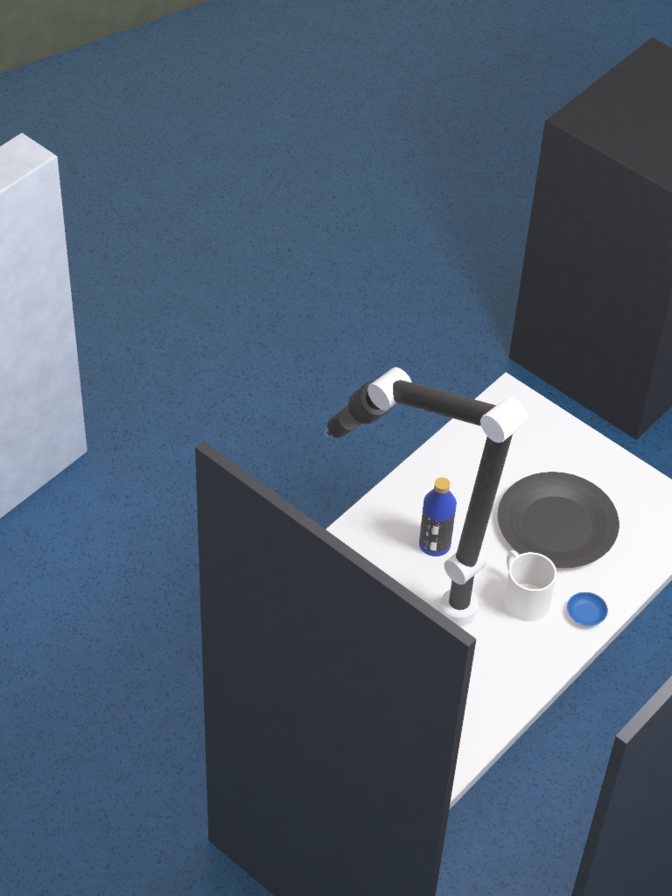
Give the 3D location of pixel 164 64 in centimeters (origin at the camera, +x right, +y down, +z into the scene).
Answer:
(-53.7, -120.6, 600.8)

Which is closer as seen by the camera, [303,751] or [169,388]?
[303,751]

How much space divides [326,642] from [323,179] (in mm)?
2636

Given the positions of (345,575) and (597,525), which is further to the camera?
(597,525)

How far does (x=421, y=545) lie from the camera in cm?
377.5

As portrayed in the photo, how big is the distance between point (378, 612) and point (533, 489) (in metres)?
0.85

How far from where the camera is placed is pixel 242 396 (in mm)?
5124

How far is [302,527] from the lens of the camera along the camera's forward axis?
3.13 meters

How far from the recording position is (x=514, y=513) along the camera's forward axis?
383.8 centimetres

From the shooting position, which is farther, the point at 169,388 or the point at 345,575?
the point at 169,388

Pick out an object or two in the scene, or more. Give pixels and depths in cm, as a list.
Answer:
- mug (528, 585): 373.1 cm
- bowl (587, 608): 370.1 cm

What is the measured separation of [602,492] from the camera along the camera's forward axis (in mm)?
3868

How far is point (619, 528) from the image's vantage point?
380.9 cm

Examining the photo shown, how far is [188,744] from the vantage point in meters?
4.43

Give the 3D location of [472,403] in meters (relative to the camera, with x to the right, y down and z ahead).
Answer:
(0.232, -0.075, 3.241)

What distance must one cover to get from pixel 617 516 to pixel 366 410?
67.8 centimetres

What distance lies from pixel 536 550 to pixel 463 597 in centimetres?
23.8

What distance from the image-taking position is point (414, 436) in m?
5.06
